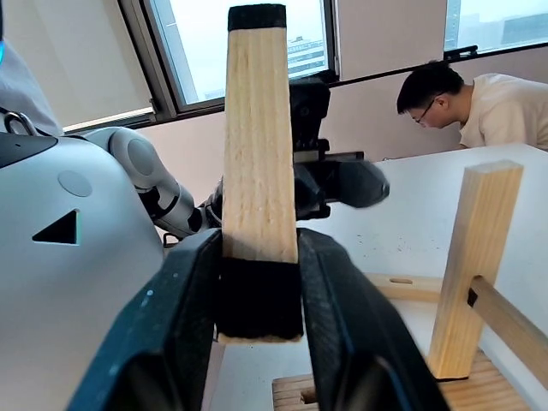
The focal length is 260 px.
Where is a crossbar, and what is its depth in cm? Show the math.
Position in the image: (510, 320)
Edge pixels: (503, 340), (527, 317)
Size in pixels = sqrt((527 - 503)**2 + (340 - 317)**2) = 33 px
Real size ~ 2.5 cm
Depth = focal length * real size / size in pixels = 260 * 2.5 / 33 = 19.7 cm
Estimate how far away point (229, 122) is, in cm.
11.3
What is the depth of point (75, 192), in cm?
17.9
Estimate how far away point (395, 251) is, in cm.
46.0
